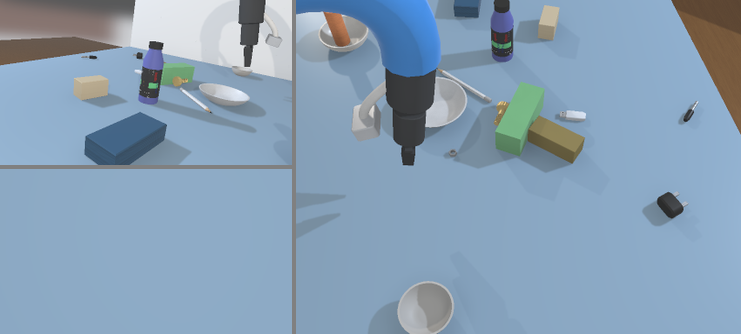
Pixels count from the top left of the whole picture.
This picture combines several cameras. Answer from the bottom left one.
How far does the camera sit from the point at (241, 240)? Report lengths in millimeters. That's 151 mm.
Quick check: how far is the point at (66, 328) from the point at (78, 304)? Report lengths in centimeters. Roughly 1.0 cm.
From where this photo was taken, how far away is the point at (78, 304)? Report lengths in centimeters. It's roughly 15.4 cm from the lens.
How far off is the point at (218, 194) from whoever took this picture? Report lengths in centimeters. Maybe 14.8 cm.
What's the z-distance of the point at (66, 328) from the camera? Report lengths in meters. Maybe 0.156 m.
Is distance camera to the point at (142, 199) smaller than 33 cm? Yes
